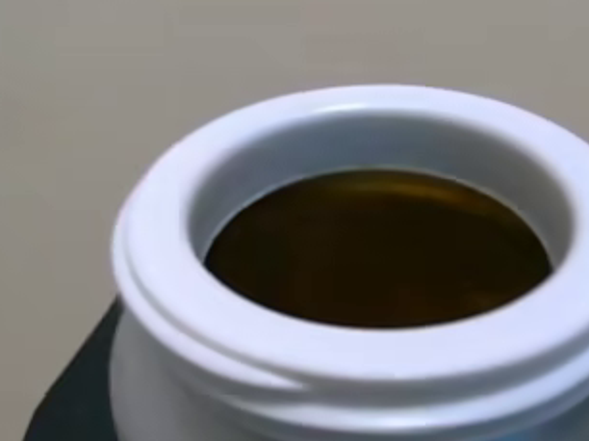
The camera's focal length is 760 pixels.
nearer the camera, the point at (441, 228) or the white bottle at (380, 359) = The white bottle at (380, 359)
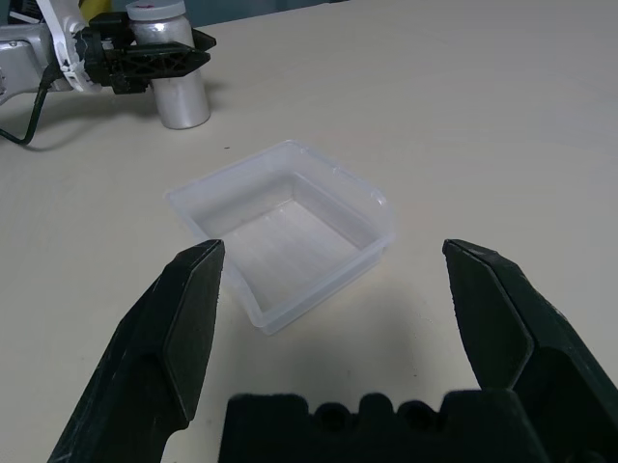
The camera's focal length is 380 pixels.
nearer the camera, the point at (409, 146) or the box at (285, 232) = The box at (285, 232)
